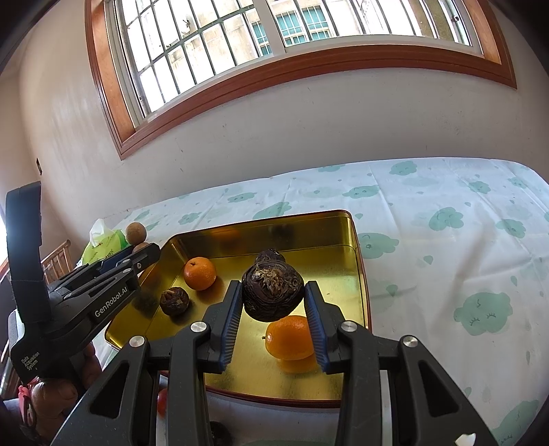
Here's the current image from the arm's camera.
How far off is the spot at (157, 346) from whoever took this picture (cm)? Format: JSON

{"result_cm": 6.7}

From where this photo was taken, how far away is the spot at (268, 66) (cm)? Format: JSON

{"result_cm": 42.4}

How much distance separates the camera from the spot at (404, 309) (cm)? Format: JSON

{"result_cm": 14.9}

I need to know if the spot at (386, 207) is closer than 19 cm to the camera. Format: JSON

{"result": false}

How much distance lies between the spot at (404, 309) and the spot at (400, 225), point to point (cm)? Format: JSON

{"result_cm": 12.4}

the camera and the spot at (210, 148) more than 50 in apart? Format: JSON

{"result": false}

